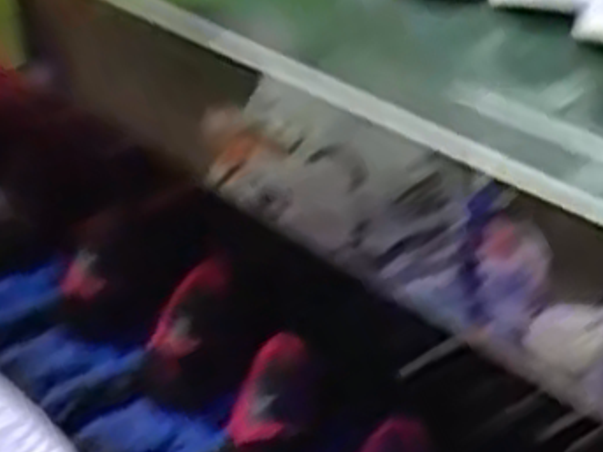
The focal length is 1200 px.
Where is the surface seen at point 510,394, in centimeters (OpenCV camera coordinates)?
(14.2, 11.5, 80.2)

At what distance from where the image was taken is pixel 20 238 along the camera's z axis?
3.990 feet

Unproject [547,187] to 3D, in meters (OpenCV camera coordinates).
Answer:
(0.091, -0.014, 0.435)

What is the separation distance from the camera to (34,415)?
0.954 meters

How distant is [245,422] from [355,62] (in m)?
0.279

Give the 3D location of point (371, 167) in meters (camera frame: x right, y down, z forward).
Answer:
(0.069, -0.056, 1.163)

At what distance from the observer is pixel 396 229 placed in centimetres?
112.3

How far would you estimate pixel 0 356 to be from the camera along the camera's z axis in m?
1.097

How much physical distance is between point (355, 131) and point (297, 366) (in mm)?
348

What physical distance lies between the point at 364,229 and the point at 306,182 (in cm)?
7.9

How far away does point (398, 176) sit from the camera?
3.755 ft

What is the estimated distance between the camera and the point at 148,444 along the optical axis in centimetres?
94.7

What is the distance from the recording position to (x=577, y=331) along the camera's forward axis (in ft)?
2.871

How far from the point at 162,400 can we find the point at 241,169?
344mm

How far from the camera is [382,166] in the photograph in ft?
3.792

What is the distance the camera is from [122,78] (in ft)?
5.360

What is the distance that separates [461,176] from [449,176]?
19 millimetres
